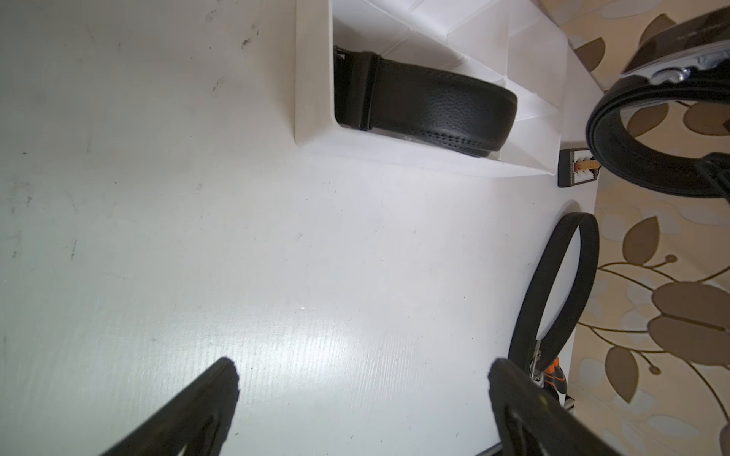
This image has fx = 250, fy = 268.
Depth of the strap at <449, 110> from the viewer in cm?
16.1 centimetres
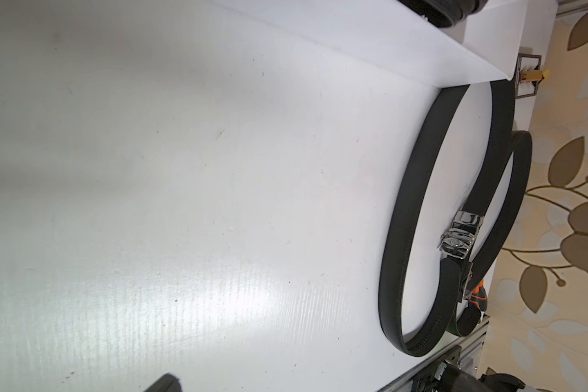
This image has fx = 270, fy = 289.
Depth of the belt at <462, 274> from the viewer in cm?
44.7 centimetres
